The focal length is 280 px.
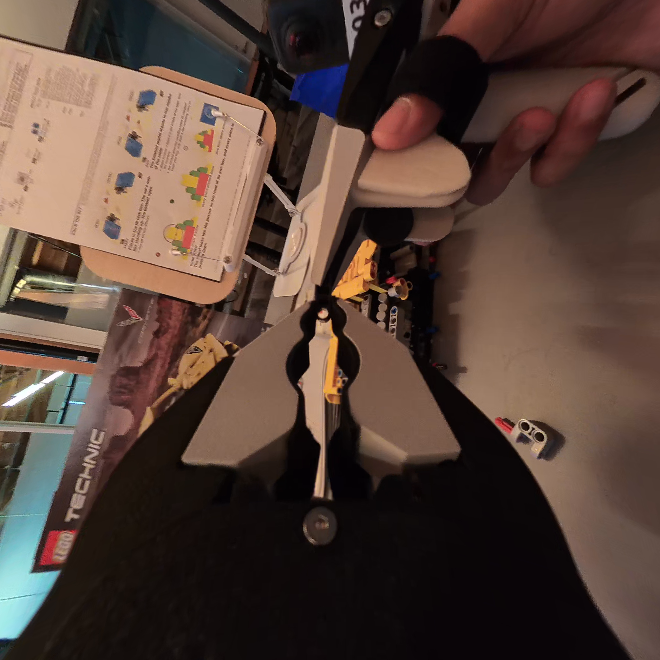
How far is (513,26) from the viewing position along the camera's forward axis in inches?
4.07

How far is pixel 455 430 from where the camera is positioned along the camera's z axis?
0.233ft

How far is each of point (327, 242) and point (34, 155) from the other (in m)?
0.59

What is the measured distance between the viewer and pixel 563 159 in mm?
130

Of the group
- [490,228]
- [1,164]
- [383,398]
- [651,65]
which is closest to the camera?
[383,398]

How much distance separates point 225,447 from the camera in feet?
0.22

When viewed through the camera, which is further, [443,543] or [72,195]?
[72,195]

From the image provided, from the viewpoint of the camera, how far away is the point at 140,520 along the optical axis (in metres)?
0.05

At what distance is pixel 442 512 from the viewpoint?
0.05m

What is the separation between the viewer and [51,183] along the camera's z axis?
428mm

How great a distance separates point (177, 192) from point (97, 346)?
11.605 ft

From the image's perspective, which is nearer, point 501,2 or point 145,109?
point 501,2

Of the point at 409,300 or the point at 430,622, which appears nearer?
the point at 430,622

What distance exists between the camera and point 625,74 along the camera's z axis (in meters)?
0.12

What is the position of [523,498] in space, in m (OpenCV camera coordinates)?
(0.039, 0.034, 0.058)

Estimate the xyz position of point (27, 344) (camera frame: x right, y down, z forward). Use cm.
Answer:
(-127.2, 5.9, 118.4)

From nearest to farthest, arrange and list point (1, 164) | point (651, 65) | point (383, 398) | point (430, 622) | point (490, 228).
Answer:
point (430, 622) < point (383, 398) < point (651, 65) < point (490, 228) < point (1, 164)

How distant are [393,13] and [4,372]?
5.14 m

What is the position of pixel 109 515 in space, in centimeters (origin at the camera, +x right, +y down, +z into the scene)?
(-4.2, 3.6, 5.4)

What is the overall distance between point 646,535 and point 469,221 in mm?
207

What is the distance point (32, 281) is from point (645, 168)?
4593 millimetres

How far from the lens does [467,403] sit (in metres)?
0.08

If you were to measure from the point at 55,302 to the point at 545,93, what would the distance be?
4.40m
